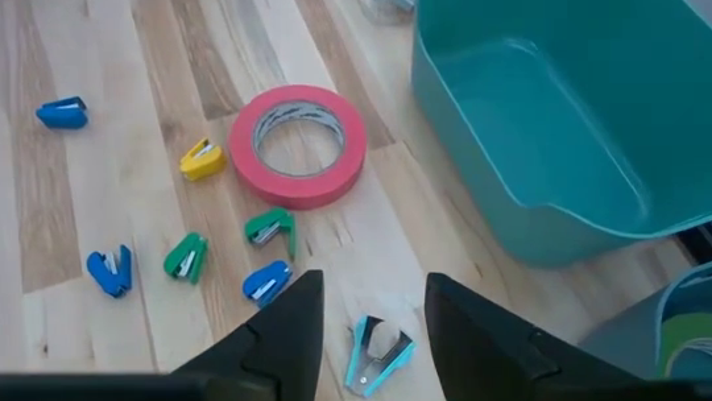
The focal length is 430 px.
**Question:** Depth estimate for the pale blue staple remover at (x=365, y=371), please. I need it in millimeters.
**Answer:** The pale blue staple remover at (x=365, y=371) sits about 315 mm away.

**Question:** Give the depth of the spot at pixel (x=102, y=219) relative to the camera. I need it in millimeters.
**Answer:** Roughly 356 mm from the viewpoint.

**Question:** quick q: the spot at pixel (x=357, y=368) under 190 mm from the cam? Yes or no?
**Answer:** no

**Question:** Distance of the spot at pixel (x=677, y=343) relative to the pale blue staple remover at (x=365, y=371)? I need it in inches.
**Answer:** About 9.1 in, straight-line.

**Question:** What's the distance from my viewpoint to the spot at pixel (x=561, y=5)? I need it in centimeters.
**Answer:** Around 42.5 cm.

